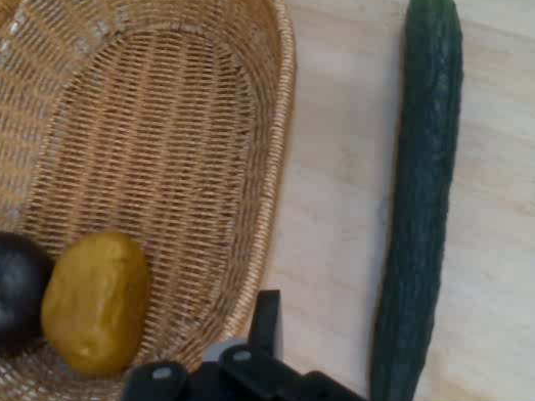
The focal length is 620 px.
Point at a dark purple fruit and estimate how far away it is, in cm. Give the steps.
Location: (4, 291)
Edges: (13, 233), (13, 353)
Apparent span = 353 - 233 = 120 px
Physical span ~ 7.9 cm
Distance = focal length * physical span / apparent span = 620 * 7.9 / 120 = 40.8 cm
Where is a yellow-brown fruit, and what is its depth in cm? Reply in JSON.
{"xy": [97, 304], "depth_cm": 38.6}
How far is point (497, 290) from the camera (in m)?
0.380
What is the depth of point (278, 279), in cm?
41.5
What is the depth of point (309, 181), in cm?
43.1
